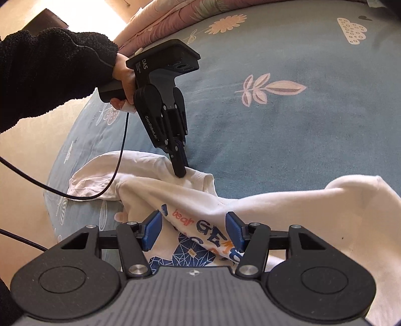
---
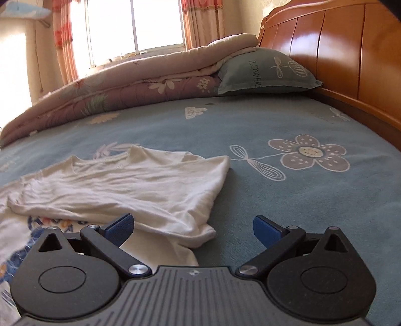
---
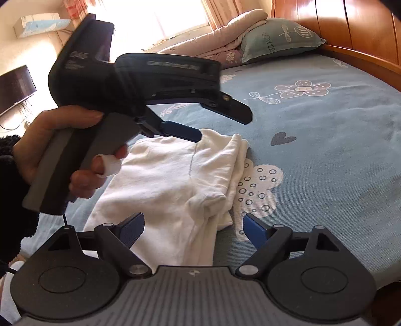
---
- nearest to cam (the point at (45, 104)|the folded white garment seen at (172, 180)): the folded white garment seen at (172, 180)
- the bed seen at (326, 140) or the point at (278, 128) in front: the bed seen at (326, 140)
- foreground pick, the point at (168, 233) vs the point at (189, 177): the point at (168, 233)
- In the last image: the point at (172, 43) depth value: 210 centimeters
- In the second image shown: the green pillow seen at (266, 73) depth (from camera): 60 centimeters
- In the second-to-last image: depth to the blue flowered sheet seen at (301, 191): 21 centimeters
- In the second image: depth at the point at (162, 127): 45 centimeters
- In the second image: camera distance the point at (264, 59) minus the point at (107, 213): 42 centimeters
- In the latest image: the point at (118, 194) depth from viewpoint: 26 centimeters
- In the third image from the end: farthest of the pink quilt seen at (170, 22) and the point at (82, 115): the point at (82, 115)
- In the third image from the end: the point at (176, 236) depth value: 24 centimeters
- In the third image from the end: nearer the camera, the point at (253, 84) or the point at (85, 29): the point at (253, 84)
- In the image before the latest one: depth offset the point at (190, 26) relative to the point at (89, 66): -32 centimeters
